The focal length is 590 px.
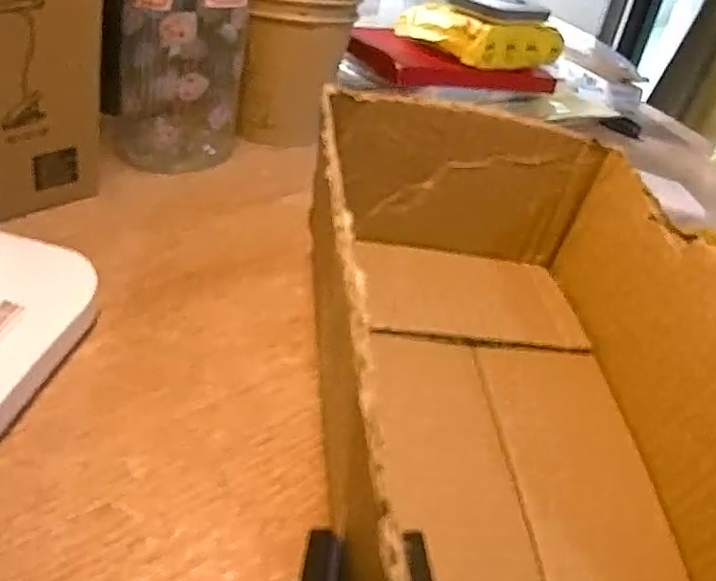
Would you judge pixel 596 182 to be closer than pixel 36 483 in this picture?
No

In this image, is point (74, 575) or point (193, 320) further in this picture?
point (193, 320)

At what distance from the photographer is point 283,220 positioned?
271 millimetres

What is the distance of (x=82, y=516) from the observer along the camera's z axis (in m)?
0.134

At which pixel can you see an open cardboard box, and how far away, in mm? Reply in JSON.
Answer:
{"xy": [702, 380], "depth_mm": 164}

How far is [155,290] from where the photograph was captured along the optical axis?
0.700 feet

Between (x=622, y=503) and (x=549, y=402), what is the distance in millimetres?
44

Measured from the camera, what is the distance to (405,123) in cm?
21.6

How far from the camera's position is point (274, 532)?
0.143 meters

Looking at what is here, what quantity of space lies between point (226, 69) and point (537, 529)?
24.4cm

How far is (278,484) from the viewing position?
155 mm

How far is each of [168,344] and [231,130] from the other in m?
0.153

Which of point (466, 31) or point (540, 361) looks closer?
point (540, 361)

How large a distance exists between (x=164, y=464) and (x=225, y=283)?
0.288 ft

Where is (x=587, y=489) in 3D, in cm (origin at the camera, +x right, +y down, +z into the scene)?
(7.2, 6.0, 16.6)

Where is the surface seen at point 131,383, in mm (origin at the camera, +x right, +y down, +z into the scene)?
(-72, 28, 174)

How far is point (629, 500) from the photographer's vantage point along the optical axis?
165 mm

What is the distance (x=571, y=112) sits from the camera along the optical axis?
0.505 meters
